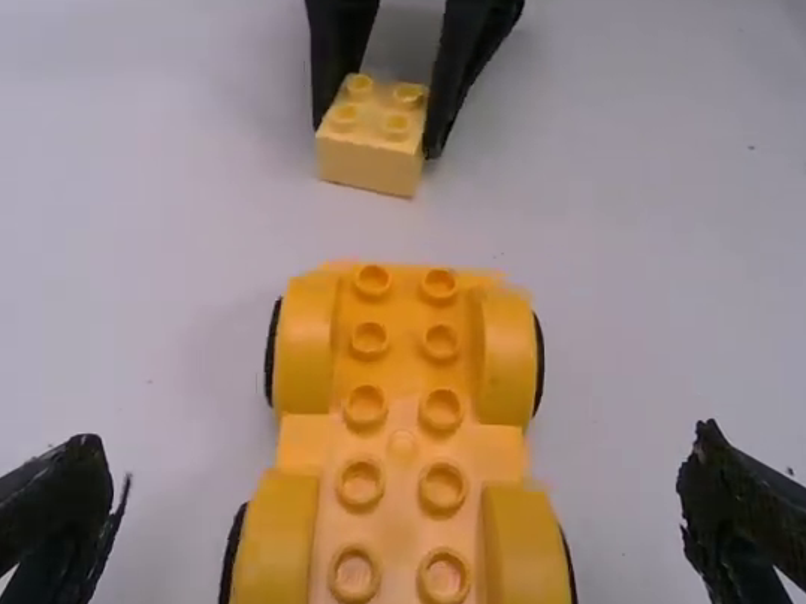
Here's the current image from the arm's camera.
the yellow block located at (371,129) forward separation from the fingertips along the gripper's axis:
11.1cm.
